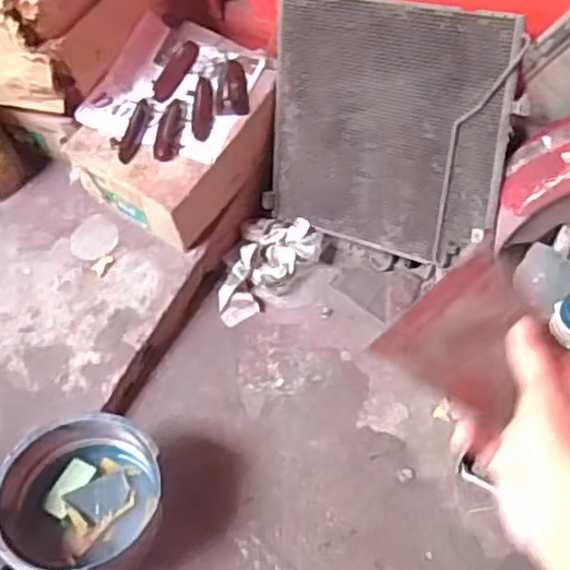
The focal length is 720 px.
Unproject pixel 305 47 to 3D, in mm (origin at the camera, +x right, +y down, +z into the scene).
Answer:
(40, -479, 1419)

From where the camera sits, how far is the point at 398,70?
1.34 m

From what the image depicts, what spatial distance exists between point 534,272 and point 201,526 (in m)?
0.78

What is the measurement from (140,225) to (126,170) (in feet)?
0.43

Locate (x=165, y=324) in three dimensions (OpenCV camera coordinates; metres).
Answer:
(-0.250, 0.081, 1.556)

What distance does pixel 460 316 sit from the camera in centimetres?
49.6

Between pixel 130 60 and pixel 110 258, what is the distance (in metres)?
0.42

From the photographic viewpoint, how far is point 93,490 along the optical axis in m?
1.34

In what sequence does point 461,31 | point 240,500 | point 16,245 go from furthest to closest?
1. point 16,245
2. point 240,500
3. point 461,31

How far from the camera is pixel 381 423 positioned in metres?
1.48

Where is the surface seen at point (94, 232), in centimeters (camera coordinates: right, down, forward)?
(-41.6, -11.9, 161.5)

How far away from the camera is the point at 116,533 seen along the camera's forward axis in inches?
52.37

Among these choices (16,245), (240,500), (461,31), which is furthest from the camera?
(16,245)

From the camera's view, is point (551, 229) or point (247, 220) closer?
point (551, 229)

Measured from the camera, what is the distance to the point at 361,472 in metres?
1.44

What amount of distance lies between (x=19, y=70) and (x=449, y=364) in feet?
3.91

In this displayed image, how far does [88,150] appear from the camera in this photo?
148.4 centimetres

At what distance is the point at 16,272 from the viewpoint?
1592 millimetres

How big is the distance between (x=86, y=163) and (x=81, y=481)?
0.62 metres

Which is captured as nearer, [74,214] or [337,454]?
[337,454]

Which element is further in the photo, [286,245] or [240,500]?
[286,245]

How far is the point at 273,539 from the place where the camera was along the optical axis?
1393 millimetres

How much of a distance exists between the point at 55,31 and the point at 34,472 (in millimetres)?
776
